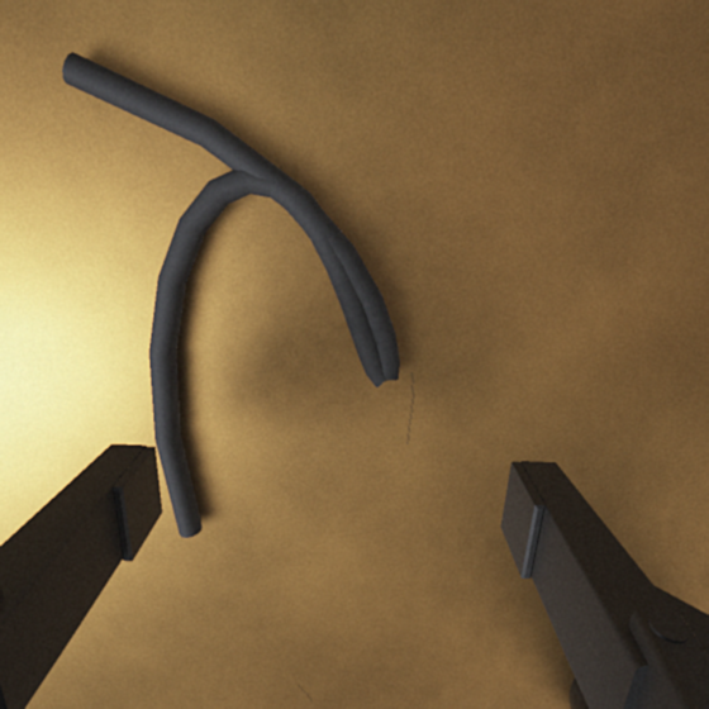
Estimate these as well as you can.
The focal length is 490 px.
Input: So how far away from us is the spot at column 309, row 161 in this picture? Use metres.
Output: Roughly 0.117 metres from the viewpoint.
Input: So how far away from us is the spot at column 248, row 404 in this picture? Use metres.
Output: Roughly 0.138 metres from the viewpoint.
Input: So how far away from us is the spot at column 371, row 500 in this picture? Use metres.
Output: Roughly 0.150 metres from the viewpoint.
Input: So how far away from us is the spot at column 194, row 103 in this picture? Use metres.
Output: Roughly 0.112 metres from the viewpoint.
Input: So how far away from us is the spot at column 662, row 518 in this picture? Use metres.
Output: Roughly 0.156 metres from the viewpoint.
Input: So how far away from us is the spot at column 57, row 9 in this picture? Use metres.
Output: Roughly 0.105 metres from the viewpoint.
